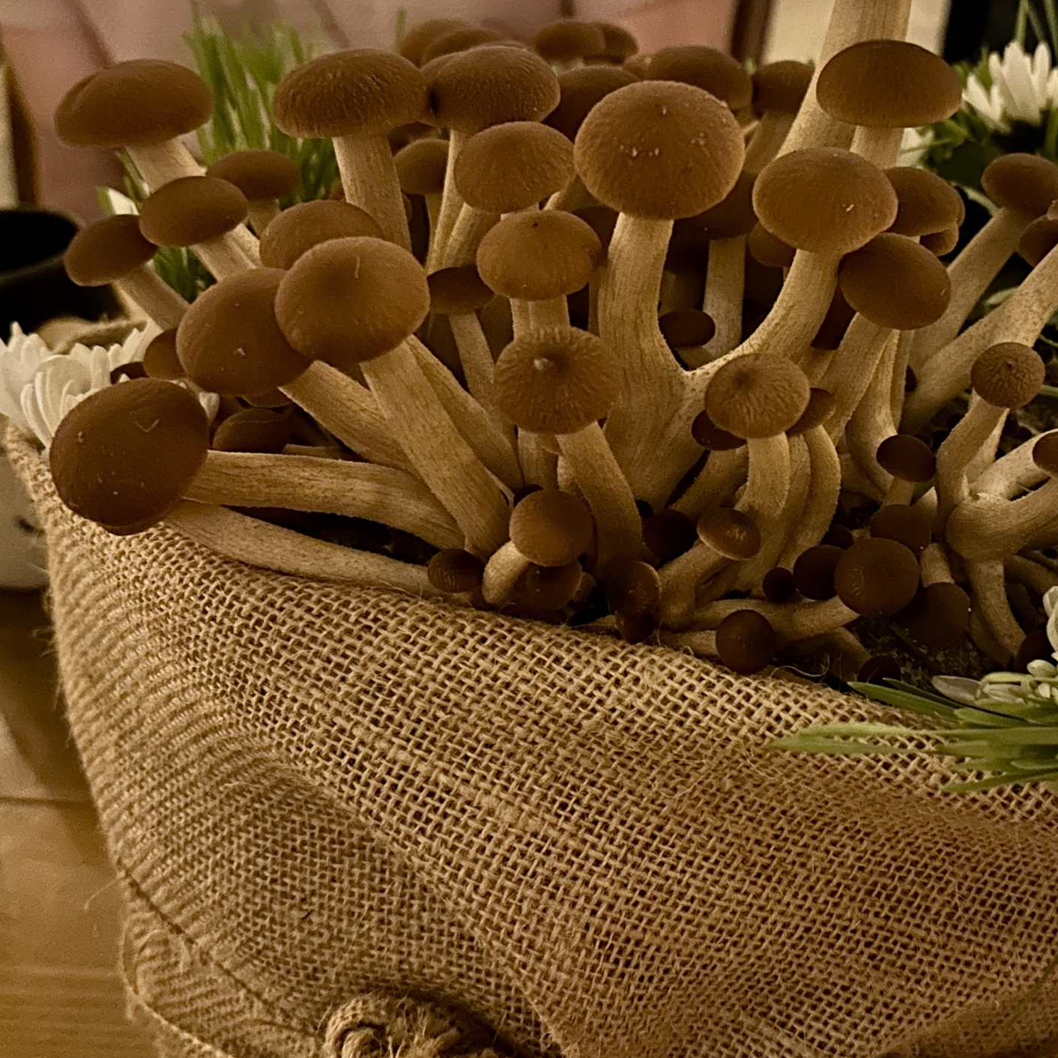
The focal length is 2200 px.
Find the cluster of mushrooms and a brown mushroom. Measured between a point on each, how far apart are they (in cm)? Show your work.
Cluster of mushrooms: pixel (644, 326), depth ≈ 44.7 cm
Brown mushroom: pixel (378, 342), depth ≈ 39.5 cm
Gap across the image ≈ 4.4 cm
Depth gap = 44.7 - 39.5 = 5.2 cm
Straight-line distance = sqrt(gap across the image^2 + depth gap^2) = sqrt(4.4^2 + 5.2^2) = 6.8 cm
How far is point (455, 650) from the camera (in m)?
0.423
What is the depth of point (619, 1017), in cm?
44.1
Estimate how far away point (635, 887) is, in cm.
42.6
